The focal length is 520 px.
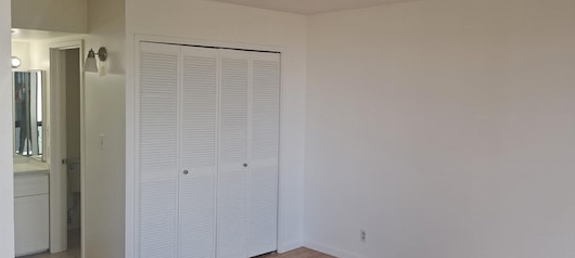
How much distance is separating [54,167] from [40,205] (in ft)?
1.22

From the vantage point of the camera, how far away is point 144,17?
12.6 feet

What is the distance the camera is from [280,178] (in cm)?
492

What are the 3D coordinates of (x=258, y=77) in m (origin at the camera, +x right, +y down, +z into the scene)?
(-0.26, -0.46, 4.64)

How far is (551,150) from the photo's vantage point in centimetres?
340

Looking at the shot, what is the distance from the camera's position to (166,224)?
4127 mm

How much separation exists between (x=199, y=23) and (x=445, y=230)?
2540mm

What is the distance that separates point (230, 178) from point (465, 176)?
1956 millimetres

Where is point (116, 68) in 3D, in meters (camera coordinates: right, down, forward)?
(-1.26, -0.45, 3.88)

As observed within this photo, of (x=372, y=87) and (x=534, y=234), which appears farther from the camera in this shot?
(x=372, y=87)

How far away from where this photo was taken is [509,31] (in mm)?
3554

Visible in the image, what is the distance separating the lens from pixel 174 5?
3985 millimetres

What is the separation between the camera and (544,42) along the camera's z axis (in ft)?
11.1

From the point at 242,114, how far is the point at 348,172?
109 cm

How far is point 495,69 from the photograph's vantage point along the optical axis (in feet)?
12.0

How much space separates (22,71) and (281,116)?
8.94ft

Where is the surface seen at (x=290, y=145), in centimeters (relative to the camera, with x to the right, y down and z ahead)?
(3, 16, 497)

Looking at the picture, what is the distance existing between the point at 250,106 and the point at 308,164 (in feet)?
2.94

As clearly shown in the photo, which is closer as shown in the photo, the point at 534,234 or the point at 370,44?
the point at 534,234

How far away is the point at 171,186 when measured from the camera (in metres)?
4.13

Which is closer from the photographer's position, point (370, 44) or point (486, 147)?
point (486, 147)
